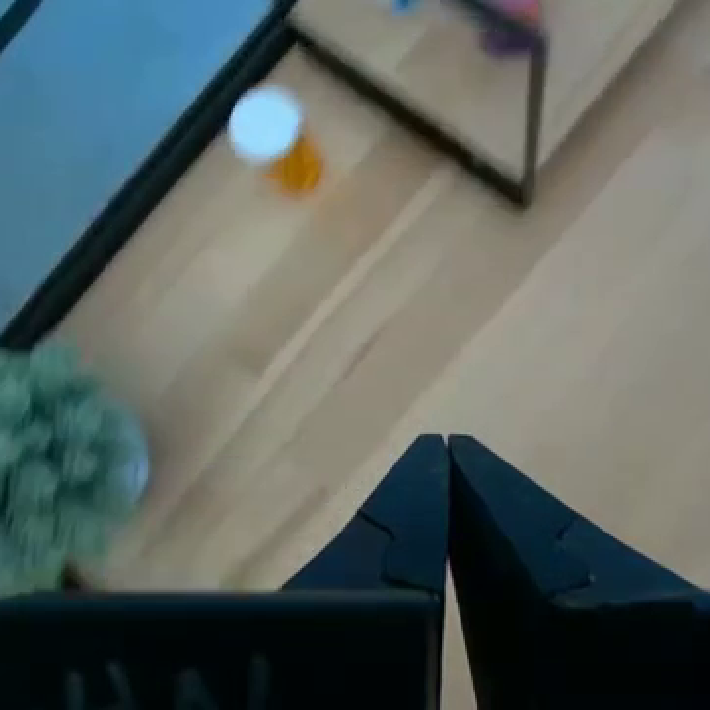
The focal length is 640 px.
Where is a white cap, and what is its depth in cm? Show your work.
Pixel: (265, 125)
Endpoints: (229, 125), (300, 125)
Size in the image = 300 − 229 = 71 px
Physical size ≈ 4.4 cm
Depth = focal length × physical size ÷ size in the image = 640 × 4.4 ÷ 71 = 39.7 cm
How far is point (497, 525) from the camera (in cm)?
7.3
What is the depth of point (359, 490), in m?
0.413
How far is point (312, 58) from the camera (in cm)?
44.7
